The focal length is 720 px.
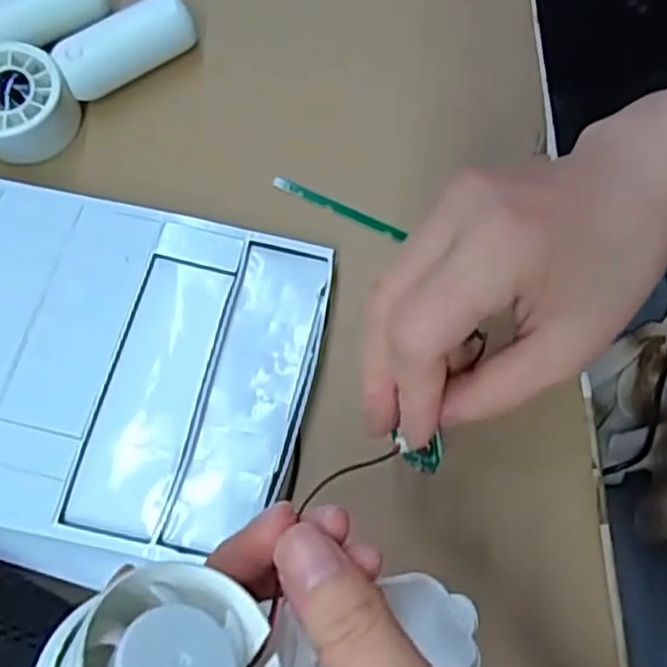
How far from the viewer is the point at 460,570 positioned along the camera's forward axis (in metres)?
0.302

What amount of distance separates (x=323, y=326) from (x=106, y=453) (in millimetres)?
97

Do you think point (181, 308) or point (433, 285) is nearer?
point (433, 285)

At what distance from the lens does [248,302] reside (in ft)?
1.026

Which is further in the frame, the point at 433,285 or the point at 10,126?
the point at 10,126

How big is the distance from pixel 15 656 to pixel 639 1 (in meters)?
0.564

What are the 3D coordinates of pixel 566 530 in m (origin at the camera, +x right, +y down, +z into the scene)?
(0.093, 0.076, 0.300)

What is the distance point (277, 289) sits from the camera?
313mm

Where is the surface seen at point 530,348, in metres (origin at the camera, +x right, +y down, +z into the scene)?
(0.062, 0.004, 0.225)

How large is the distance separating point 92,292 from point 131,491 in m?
0.080

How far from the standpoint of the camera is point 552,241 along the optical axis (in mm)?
199

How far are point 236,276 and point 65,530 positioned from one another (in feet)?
0.369

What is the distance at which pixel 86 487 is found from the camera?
29.9 cm

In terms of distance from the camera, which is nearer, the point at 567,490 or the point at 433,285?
the point at 433,285

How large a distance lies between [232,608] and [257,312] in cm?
15.3

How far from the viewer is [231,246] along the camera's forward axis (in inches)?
12.35

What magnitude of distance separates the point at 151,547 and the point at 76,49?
0.700 ft

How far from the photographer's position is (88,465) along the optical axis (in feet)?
0.990

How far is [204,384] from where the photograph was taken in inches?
12.18

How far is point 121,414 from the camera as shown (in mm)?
307

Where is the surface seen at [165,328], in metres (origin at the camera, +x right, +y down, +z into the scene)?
(-0.069, -0.004, 0.312)
